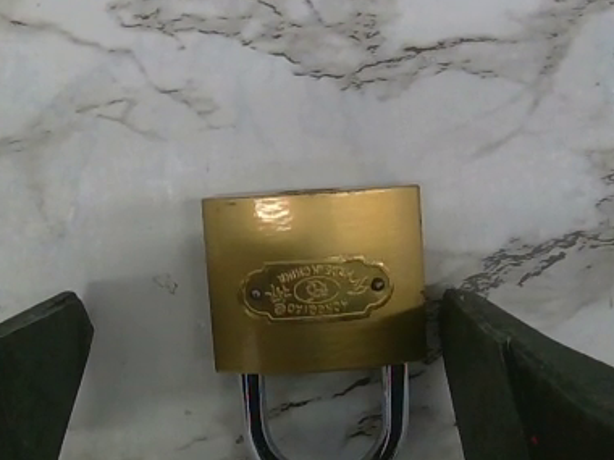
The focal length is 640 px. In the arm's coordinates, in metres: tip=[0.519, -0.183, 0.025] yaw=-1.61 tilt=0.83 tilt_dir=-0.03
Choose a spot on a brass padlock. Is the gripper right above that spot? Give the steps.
Brass padlock: at (314, 270)
Going straight down, the gripper lands at: (262, 305)
Offset right in the image: about 0.012 m
Offset up in the image: about 0.009 m
Image right, in the arm's axes = (cos(yaw), sin(yaw)) = (cos(-1.61), sin(-1.61)) = (-0.039, -0.999)
Image up, in the arm's axes = (-sin(yaw), cos(yaw)) = (0.999, -0.039)
Move = offset right * image right + offset up * image up = 0.012 * (-0.039, -0.999) + 0.009 * (0.999, -0.039) = (0.009, -0.012) m
New position = tip + move = (0.519, -0.183) + (0.009, -0.012) = (0.528, -0.195) m
Distance to move = sqrt(0.009^2 + (-0.012)^2) = 0.015 m
Lined up (within 0.02 m)? 0.015 < 0.02, so yes
